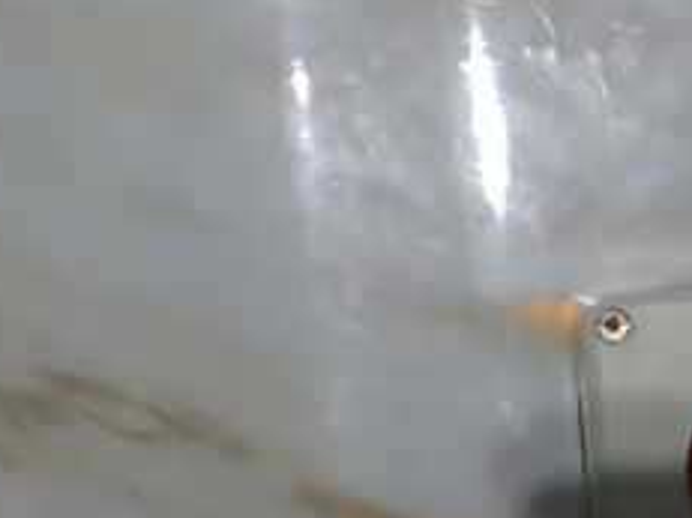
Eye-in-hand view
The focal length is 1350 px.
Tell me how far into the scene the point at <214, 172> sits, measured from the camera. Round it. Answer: ~36 cm.
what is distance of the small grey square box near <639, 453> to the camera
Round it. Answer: ~28 cm.
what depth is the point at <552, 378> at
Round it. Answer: ~35 cm.
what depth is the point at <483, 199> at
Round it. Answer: ~35 cm.
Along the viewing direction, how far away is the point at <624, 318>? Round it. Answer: ~28 cm.
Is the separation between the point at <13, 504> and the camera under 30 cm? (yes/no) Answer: No.
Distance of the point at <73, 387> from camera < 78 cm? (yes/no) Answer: Yes.
